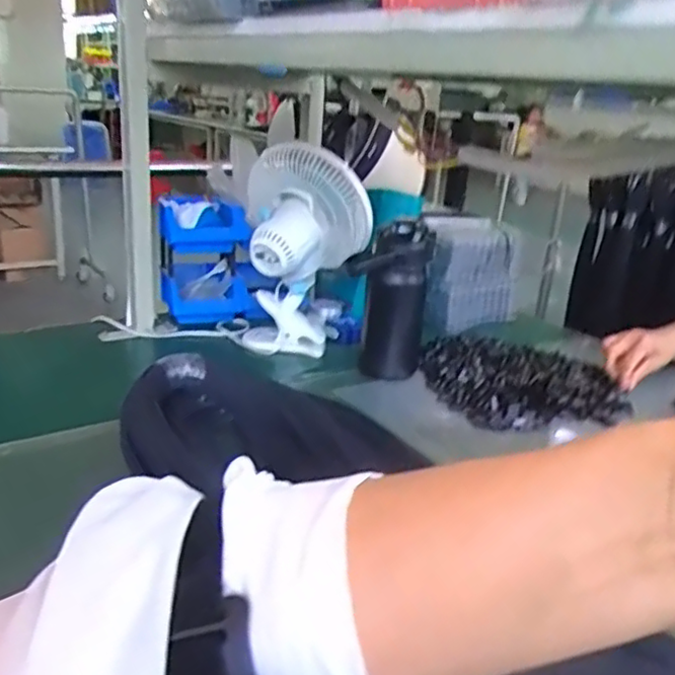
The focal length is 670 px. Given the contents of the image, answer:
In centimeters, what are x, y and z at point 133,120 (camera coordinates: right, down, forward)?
(-31.5, -33.6, 104.1)

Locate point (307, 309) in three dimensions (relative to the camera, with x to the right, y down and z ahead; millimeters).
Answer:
(-56, -52, 1256)

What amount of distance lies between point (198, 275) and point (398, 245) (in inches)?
18.00

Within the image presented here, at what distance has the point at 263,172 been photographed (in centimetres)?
106.1

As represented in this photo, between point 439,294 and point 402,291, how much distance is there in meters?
0.252

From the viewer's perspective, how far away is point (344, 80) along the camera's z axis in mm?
1049

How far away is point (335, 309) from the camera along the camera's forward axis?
1247 mm

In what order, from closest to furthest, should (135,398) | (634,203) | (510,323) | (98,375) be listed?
(135,398) < (98,375) < (510,323) < (634,203)

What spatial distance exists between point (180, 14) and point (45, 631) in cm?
80.4

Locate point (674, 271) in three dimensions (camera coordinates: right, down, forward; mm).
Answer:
(822, -162, 1645)

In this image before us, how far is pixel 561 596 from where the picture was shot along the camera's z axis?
17.8 centimetres

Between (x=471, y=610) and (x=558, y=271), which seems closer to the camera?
(x=471, y=610)

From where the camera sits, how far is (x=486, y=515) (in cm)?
19.2

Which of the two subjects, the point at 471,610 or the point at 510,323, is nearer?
the point at 471,610

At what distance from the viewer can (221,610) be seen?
0.682ft

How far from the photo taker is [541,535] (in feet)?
0.595

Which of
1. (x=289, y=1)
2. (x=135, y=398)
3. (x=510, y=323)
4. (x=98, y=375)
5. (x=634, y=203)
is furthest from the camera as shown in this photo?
(x=634, y=203)

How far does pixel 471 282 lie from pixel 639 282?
65.6 cm

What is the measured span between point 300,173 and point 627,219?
0.970m

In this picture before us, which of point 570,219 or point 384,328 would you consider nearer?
point 384,328

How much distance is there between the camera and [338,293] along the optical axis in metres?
1.287

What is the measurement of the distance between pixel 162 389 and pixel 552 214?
1.528 metres

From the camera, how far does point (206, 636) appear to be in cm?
20.5
